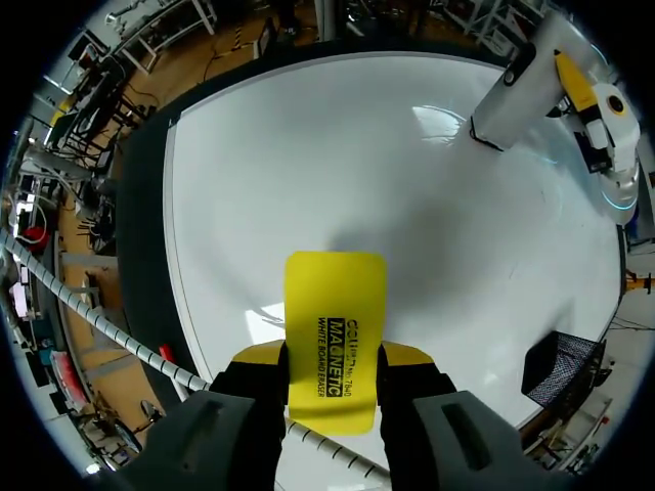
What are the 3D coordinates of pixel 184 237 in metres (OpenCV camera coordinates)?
(-0.153, -0.013, 0.185)

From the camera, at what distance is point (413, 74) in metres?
0.189

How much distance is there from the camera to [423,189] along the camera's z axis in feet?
0.582

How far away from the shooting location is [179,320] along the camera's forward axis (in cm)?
18.1

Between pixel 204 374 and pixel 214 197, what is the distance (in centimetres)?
18.8

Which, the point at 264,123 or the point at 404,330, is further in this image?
the point at 264,123

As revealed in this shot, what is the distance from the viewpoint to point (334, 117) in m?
0.187

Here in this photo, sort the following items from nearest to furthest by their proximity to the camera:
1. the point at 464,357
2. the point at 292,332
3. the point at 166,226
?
the point at 292,332 → the point at 464,357 → the point at 166,226

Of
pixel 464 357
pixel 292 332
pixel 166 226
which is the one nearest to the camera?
pixel 292 332

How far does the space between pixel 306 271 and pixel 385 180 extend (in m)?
0.125

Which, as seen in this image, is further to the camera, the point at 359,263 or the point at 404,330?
the point at 404,330

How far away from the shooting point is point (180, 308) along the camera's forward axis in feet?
0.589

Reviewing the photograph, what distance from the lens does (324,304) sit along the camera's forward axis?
0.095 metres

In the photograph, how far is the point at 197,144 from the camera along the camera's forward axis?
0.194m

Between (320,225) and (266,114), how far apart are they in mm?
142

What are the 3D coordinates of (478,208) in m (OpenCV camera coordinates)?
(0.142, -0.042, 0.173)

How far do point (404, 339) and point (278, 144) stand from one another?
0.701 feet

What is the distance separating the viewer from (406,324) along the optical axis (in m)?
0.169

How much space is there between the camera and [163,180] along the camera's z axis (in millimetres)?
194

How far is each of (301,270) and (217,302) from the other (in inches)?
5.21

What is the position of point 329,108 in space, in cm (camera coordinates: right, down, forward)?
(-0.4, -14.6, 18.8)

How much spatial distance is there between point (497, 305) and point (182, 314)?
0.324 metres

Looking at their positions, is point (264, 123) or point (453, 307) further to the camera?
point (264, 123)
